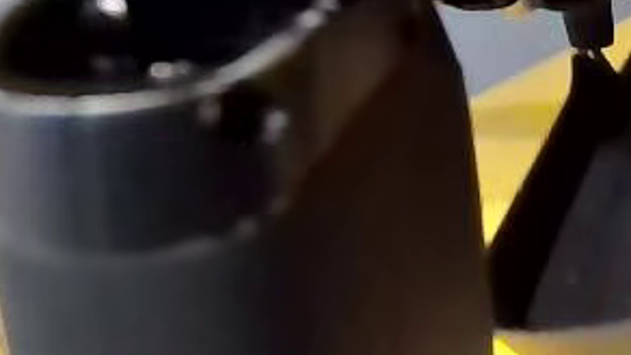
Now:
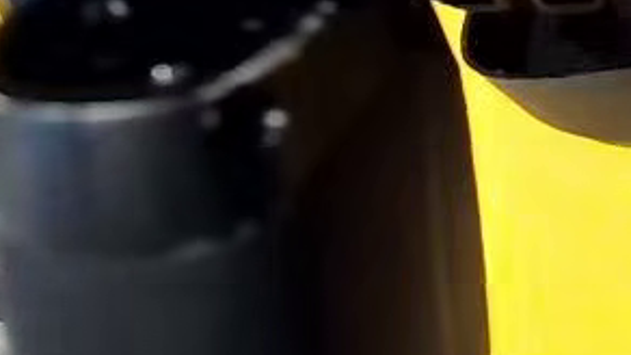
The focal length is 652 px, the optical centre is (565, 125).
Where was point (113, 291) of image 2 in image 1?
on the gripper
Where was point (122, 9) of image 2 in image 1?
on the gripper
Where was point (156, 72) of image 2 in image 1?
on the gripper
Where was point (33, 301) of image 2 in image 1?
on the gripper
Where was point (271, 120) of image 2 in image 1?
on the gripper
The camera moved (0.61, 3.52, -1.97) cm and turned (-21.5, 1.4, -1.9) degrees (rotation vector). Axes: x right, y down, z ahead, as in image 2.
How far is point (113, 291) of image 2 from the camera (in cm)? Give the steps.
Match in image 1: it moves with the camera, so can't triangulate
Depth by eye: about 3.9 cm
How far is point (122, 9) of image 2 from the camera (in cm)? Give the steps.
Match in image 1: it moves with the camera, so can't triangulate
Depth by eye: about 4.7 cm
